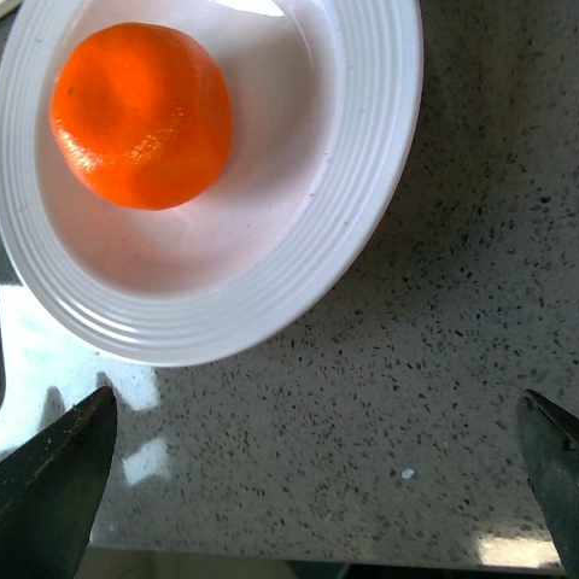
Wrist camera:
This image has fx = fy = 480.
[request] I need the width of the orange. In cm, please. Number only.
[reply] 7.1
[request] Depth comparison between the plate near (188,284) and the orange: which is farther?
[reply] plate
[request] Give the 3D distance separating the orange near (140,103) and the plate near (188,284). In cm, please. Number only.
[reply] 7.6
